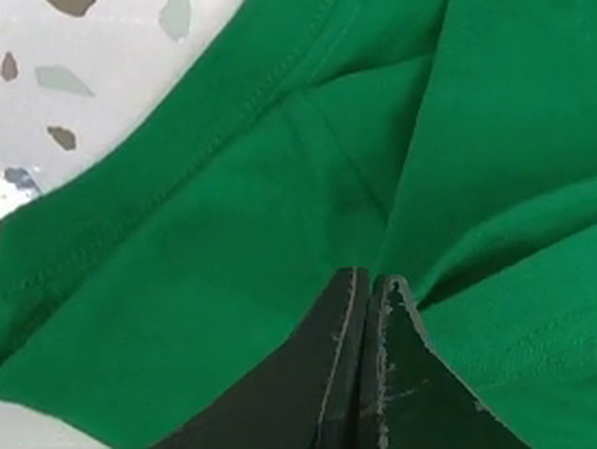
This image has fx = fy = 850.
Along the viewing direction, how far away is the spot at (118,79)? Report lengths in centimetres.
Answer: Its depth is about 22.5 cm.
Which is nearer in depth, the spot at (271,367) or the spot at (138,136)?
Answer: Looks like the spot at (271,367).
how far the spot at (343,277) from the spot at (271,367)
Report lengths in centimetres.
Answer: Roughly 4.0 cm.
Out of the spot at (404,199) and the spot at (343,277), which one is the farther away?
Answer: My answer is the spot at (404,199).
Distance between the spot at (404,199) and the spot at (118,79) please
Report lengths in centimetres.
Answer: Looks like 8.0 cm.
